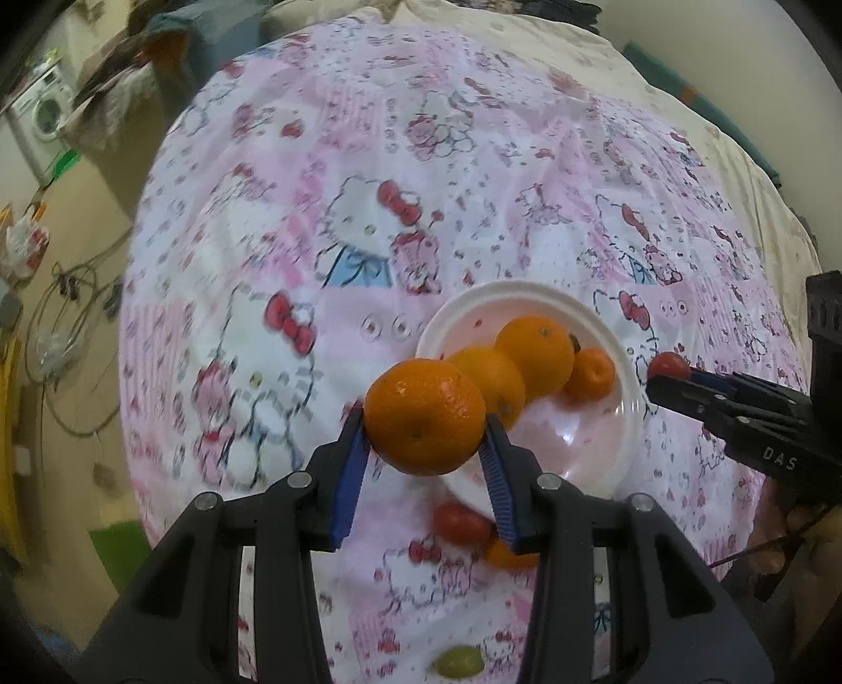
From the viewpoint of the camera, is the pink bowl at <592, 442> to the right or left of the orange at <422, 409>?
Answer:
right
To get the pink bowl at <592, 442> over to the red tomato at <457, 523>, would it have to go right or left in the image?
Answer:
left
Picture-wise, does getting the red tomato at <457, 523> to the orange at <422, 409> require moving it down or up?
Answer:
up
To be at the orange at <422, 409>, must the pink bowl at <592, 442> go farther from the camera or closer to it?
Answer:
closer
